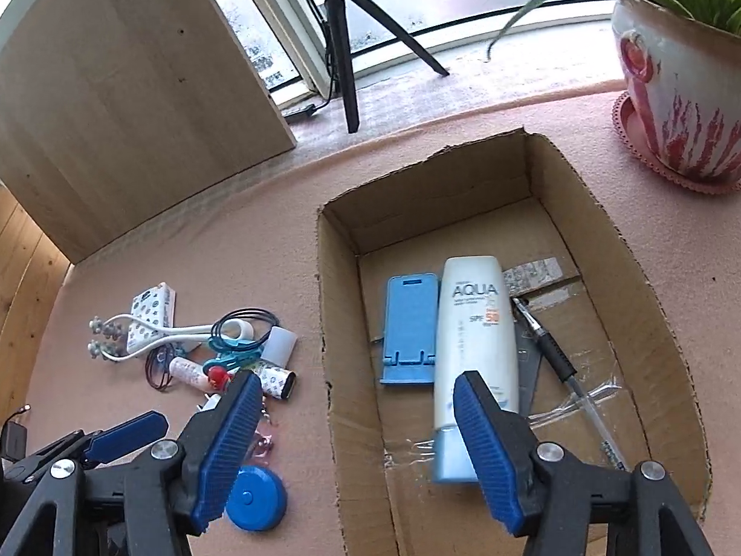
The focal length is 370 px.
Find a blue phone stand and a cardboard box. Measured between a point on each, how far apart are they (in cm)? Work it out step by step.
Blue phone stand: at (410, 330), depth ≈ 24.3 cm
Cardboard box: at (621, 294), depth ≈ 16.9 cm
Offset across the image ≈ 11.4 cm
Depth offset = 24.3 - 16.9 = 7.4 cm
Distance = √(offset across the image² + depth offset²) = √(11.4² + 7.4²) = 13.6 cm
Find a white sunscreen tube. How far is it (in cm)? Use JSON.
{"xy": [475, 345], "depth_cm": 19.6}
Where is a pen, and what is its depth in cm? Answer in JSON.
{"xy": [554, 363], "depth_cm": 19.2}
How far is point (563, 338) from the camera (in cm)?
20.4
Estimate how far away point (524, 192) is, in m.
0.262
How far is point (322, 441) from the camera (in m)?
0.239
